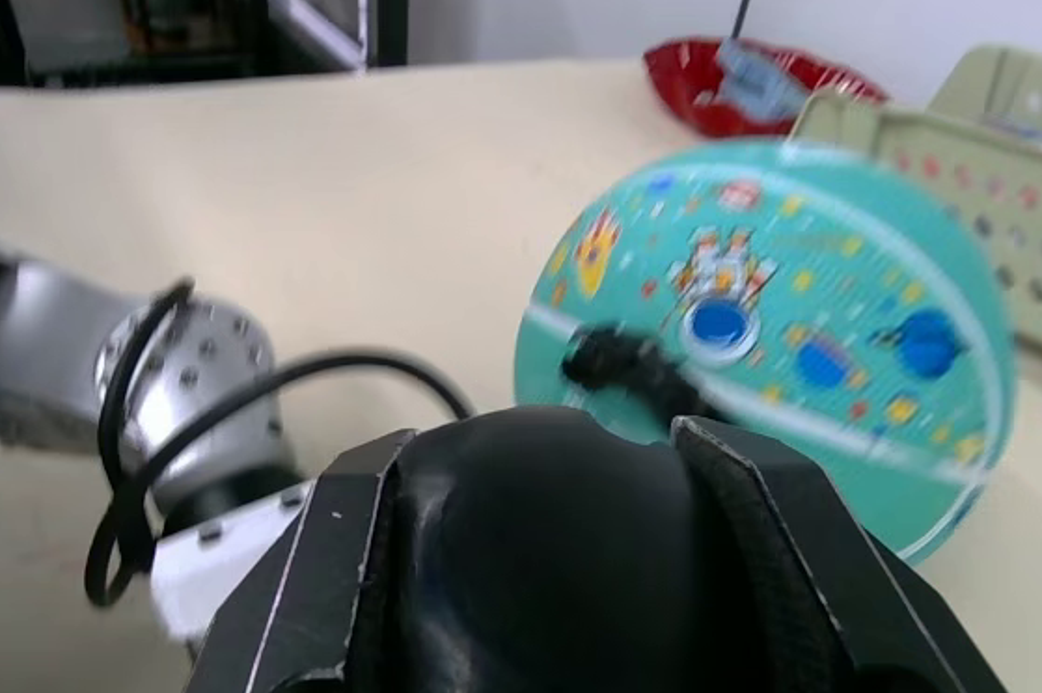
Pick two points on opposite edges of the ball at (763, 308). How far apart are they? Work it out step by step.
True size ≈ 14.8 cm
Edge pixels: (569, 229), (1010, 410)
Apparent size = √((1010 − 569)² + (410 − 229)²) = 477 px
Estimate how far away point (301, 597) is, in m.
0.063
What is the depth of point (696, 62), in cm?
73.4
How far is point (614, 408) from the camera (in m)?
0.202
